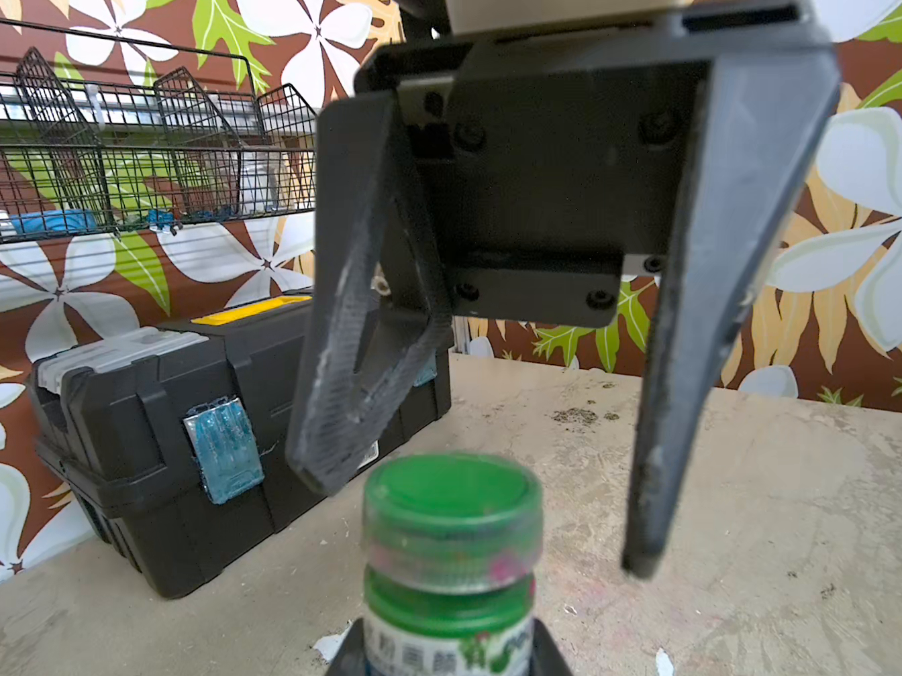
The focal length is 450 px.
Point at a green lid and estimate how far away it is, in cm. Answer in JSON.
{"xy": [463, 545], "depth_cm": 6.8}
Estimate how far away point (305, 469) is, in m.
0.09
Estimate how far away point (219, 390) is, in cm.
36.9
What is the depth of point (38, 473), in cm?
47.0
